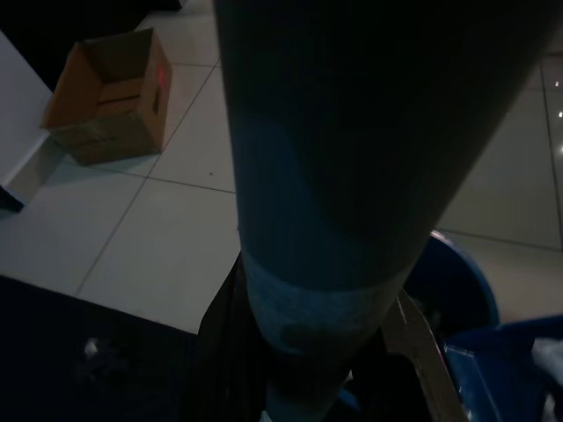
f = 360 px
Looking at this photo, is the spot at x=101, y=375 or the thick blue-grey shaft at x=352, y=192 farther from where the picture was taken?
spot at x=101, y=375

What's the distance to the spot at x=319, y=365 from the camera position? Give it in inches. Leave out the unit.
2.6

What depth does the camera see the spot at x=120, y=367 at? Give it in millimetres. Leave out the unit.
767

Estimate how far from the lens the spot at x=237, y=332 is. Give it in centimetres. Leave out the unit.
6.5

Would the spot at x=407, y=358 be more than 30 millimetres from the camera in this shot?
yes

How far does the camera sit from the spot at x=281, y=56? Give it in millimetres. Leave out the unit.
41

